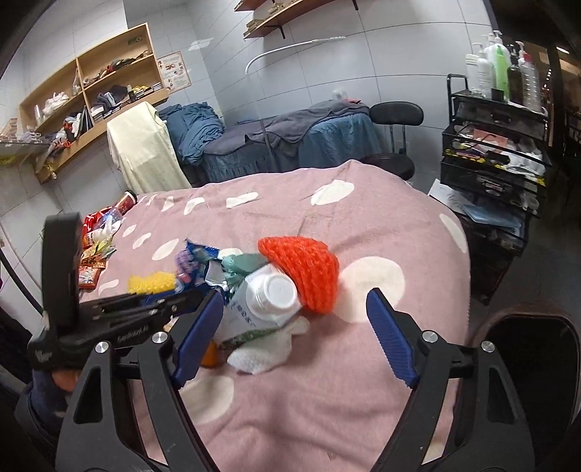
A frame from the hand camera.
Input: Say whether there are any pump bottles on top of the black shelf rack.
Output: Yes, there are.
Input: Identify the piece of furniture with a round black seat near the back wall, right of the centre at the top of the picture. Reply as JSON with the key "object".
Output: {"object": "black chair"}
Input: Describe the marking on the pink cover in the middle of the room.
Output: Scattered pale, whitish patches
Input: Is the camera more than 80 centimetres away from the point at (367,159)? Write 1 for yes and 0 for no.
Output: 1
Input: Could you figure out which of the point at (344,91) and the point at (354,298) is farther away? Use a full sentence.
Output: Of the pair the point at (344,91) and the point at (354,298), the one farther out is the point at (344,91).
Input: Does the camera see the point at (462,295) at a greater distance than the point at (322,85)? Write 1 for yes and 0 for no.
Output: 0
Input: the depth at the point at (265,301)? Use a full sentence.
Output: Seen from the camera, the point at (265,301) lies at a depth of 14.4 centimetres.
